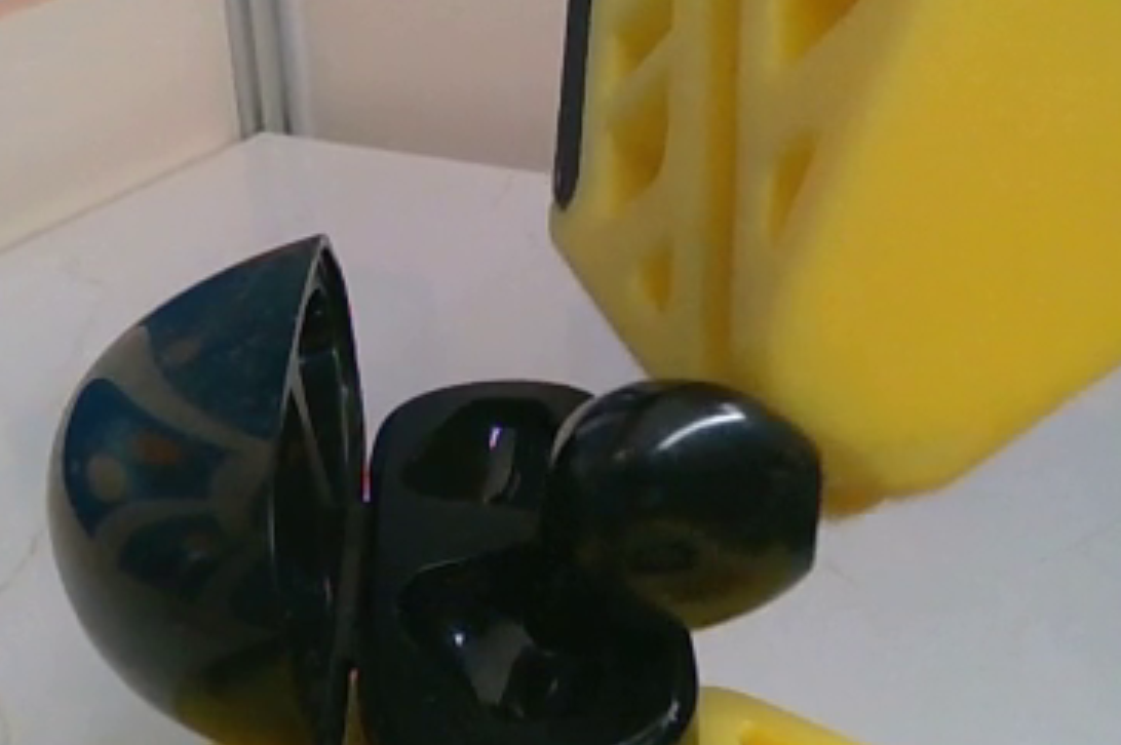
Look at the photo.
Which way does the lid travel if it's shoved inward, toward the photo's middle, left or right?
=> Right.
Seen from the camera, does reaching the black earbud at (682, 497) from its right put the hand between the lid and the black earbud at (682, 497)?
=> No.
